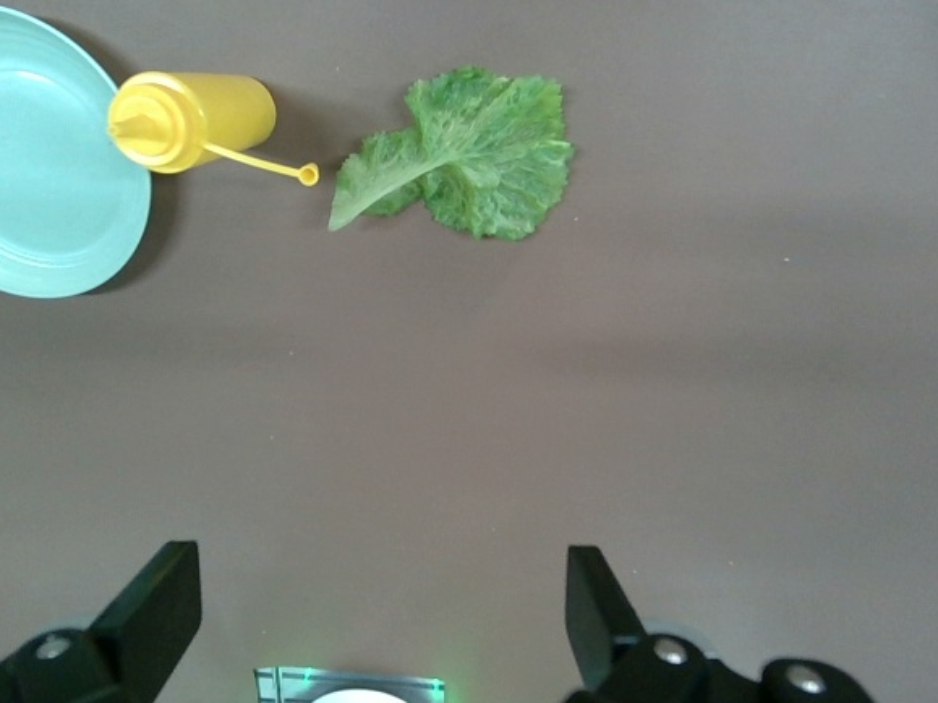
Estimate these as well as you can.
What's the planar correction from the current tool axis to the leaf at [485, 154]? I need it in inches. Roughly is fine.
2 right, then 6 up
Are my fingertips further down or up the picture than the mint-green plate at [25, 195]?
down
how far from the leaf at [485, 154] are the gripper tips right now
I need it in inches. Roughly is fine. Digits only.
12
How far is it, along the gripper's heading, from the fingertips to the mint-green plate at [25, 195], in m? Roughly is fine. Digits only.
0.32
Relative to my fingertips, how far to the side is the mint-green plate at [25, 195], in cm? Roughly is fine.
29 left
